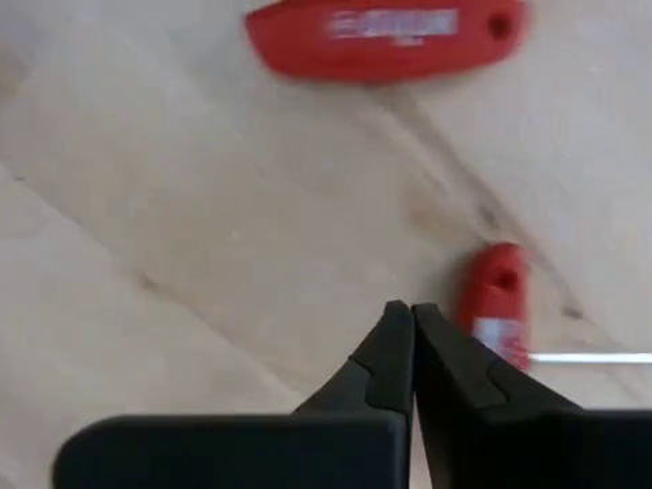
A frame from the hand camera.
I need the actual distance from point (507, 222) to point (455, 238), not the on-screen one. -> 1.8cm
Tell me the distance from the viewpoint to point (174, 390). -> 15.4cm
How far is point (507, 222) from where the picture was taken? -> 14.1cm
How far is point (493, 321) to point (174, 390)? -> 10.8cm
